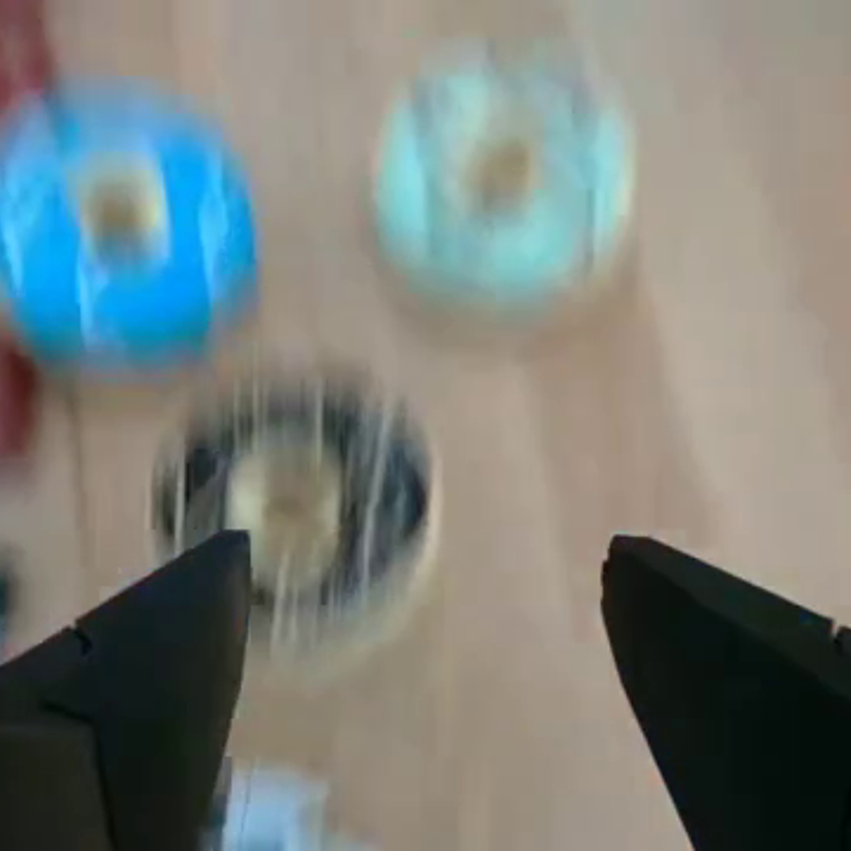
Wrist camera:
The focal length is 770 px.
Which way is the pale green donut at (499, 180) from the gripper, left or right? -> right
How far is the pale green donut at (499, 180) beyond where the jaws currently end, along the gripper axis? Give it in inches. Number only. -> 5.6
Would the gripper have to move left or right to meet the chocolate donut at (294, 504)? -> left
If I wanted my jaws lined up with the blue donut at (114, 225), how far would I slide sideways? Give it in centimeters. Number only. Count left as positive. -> 7.9
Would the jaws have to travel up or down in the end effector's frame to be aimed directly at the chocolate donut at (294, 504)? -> down
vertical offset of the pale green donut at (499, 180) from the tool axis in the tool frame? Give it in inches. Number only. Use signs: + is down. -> -1.8
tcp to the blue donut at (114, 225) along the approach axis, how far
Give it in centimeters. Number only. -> 13.2
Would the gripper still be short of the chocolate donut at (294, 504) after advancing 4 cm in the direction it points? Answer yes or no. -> Yes
